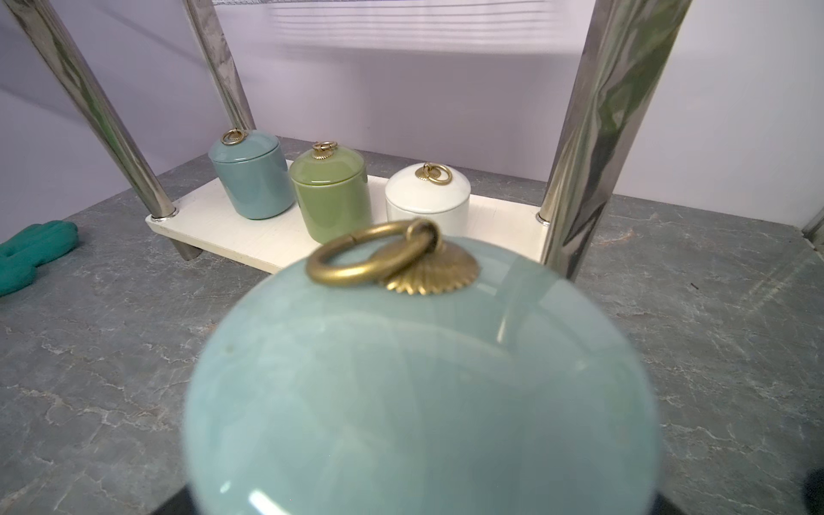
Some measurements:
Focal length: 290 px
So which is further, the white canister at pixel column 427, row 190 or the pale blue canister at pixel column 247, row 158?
The pale blue canister lies farther out.

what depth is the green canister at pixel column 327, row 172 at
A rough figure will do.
Its depth is about 0.27 meters.

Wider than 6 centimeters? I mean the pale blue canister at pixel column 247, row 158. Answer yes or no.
Yes

